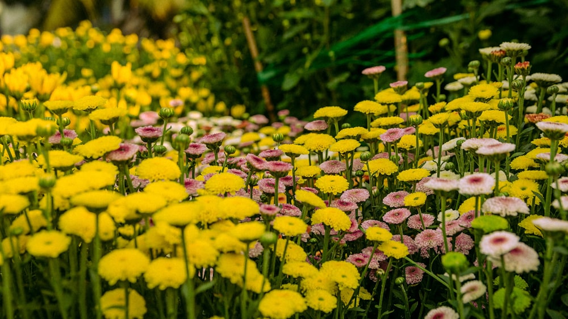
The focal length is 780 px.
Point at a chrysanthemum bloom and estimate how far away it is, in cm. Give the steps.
Location: (518, 259)
Edges: (489, 259), (538, 258)
Size in pixels = √((538 - 489)² + (259 - 258)²) = 49 px
Real size ≈ 3.8 cm
Distance from the camera = focal length × real size / size in pixels = 780 × 3.8 / 49 = 60.5 cm
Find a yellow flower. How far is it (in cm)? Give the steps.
Location: (122, 265)
Edges: (98, 270), (149, 260)
Size in pixels = √((149 - 98)² + (270 - 260)²) = 52 px
Real size ≈ 4.0 cm
Distance from the camera = focal length × real size / size in pixels = 780 × 4.0 / 52 = 60.0 cm
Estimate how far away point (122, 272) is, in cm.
59.2
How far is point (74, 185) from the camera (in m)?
0.614
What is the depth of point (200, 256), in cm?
61.3
